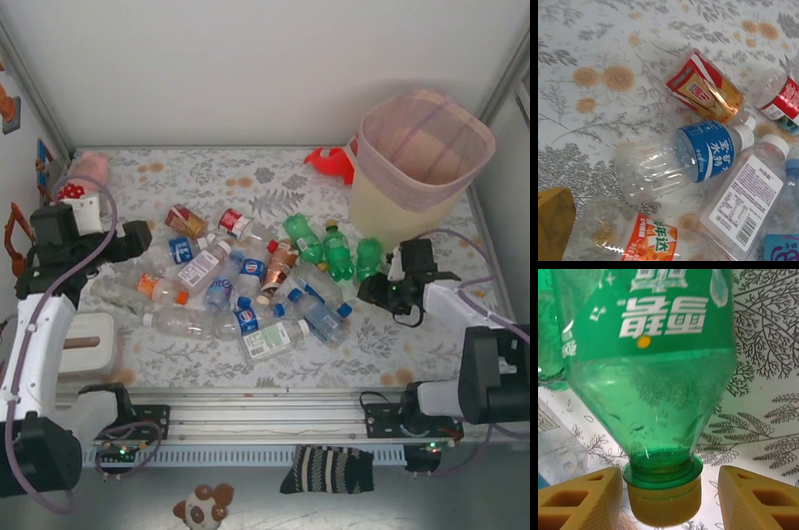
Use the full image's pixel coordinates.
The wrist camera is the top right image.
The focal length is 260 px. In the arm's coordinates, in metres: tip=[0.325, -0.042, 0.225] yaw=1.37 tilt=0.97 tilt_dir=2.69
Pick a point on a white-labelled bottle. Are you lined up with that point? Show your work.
White-labelled bottle: at (747, 201)
Where the gripper would land if lowered vertically: (639, 222)
Gap right in the image ≈ 0.119 m
Gap up in the image ≈ 0.023 m
Image right, in the arm's axes = (cos(yaw), sin(yaw)) = (cos(1.37), sin(1.37)) = (0.199, 0.980)
Image up, in the arm's axes = (-sin(yaw), cos(yaw)) = (-0.980, 0.199)
Move = gap right · image right + gap up · image up = 0.119 · (0.199, 0.980) + 0.023 · (-0.980, 0.199) = (0.001, 0.121) m
Goal = tip + move = (0.325, -0.042) + (0.001, 0.121) = (0.326, 0.079) m
Distance to move = √(0.001² + 0.121²) = 0.121 m
Lined up (within 0.02 m)? 0.121 ≥ 0.02, so no
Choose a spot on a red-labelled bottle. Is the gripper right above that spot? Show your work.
Red-labelled bottle: at (704, 89)
Where the gripper would land if lowered vertically: (639, 222)
Gap right in the image ≈ 0.062 m
Gap up in the image ≈ 0.145 m
Image right, in the arm's axes = (cos(yaw), sin(yaw)) = (cos(1.37), sin(1.37)) = (0.199, 0.980)
Image up, in the arm's axes = (-sin(yaw), cos(yaw)) = (-0.980, 0.199)
Move = gap right · image right + gap up · image up = 0.062 · (0.199, 0.980) + 0.145 · (-0.980, 0.199) = (-0.130, 0.090) m
Goal = tip + move = (0.325, -0.042) + (-0.130, 0.090) = (0.195, 0.048) m
Distance to move = √((-0.130)² + 0.090²) = 0.158 m
Lined up (within 0.02 m)? 0.158 ≥ 0.02, so no
